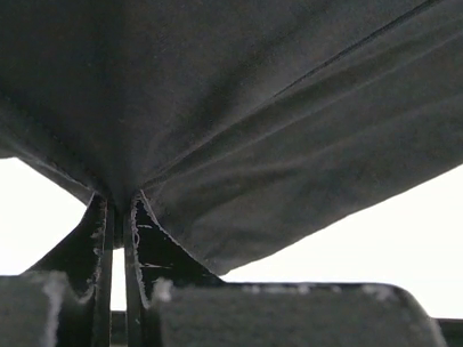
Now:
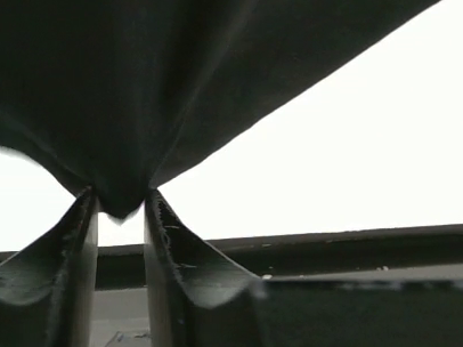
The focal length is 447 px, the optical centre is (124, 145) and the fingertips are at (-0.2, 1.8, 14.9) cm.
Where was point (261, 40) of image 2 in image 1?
[350, 164]
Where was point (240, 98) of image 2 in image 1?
[320, 206]
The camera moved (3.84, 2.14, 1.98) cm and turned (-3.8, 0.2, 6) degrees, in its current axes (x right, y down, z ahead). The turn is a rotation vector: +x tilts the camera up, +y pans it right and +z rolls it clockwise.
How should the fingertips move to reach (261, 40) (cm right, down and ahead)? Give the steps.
Match in image 1: (350, 164)
Lens distortion: small
Corrected for the turn = (350, 164) rotated by (3.8, -0.2, -6) degrees = (347, 111)
Shift in x = 347 - 261 = 86 px
Pixels from centre = 347 - 124 = 223 px
Depth = (focal length * move right - pixels from centre * move ahead) / shift = (447 * 3.84 - 223 * 1.98) / 86 = (1716.48 - 441.54) / 86 = 1274.94 / 86 = 14.8 cm
Right of the camera = (x - centre x) * depth / focal length = (261 - 124) * 14.8 / 447 = 4.5 cm
Down from the camera = (y - centre y) * depth / focal length = (40 - 145) * 14.8 / 447 = -3.5 cm
Offset = (right, down, depth) - fingertips = (4.5, -3.5, 14.8) - (-0.2, 1.8, 14.9) = (4.7, -5.3, -0.1) cm
Between the fingers? no
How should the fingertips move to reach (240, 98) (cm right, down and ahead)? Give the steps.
Match in image 1: (320, 206)
Lens distortion: small
Corrected for the turn = (320, 206) rotated by (3.8, -0.2, -6) degrees = (321, 155)
Shift in x = 321 - 240 = 81 px
Pixels from centre = 321 - 124 = 197 px
Depth = (focal length * move right - pixels from centre * move ahead) / shift = (447 * 3.84 - 197 * 1.98) / 81 = (1716.48 - 390.06) / 81 = 1326.42 / 81 = 16.4 cm
Right of the camera = (x - centre x) * depth / focal length = (240 - 124) * 16.4 / 447 = 4.3 cm
Down from the camera = (y - centre y) * depth / focal length = (98 - 145) * 16.4 / 447 = -1.7 cm
Offset = (right, down, depth) - fingertips = (4.3, -1.7, 16.4) - (-0.2, 1.8, 14.9) = (4.5, -3.5, 1.5) cm
Between the fingers? no
